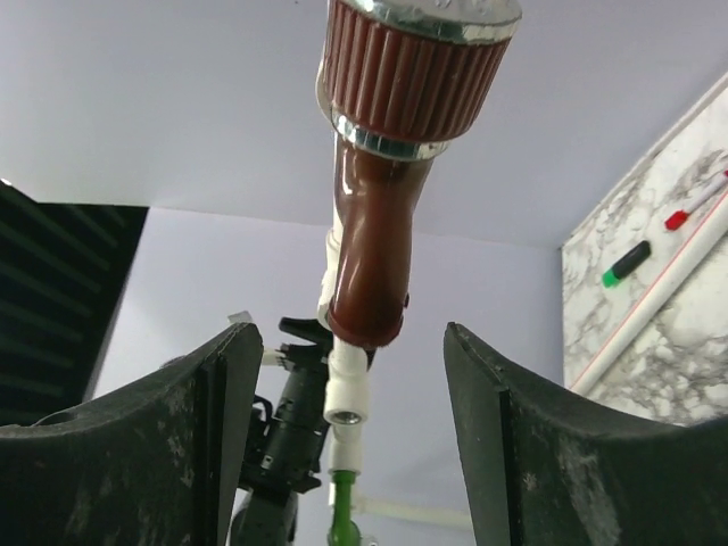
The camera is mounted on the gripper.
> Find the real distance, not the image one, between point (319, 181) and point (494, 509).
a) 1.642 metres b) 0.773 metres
b
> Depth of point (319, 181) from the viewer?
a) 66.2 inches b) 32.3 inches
b
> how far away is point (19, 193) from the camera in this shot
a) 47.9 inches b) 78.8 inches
b
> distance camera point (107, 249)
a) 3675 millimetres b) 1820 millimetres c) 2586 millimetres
c
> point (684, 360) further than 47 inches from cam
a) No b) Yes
a
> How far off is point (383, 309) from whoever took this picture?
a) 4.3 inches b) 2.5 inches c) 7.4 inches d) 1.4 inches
a
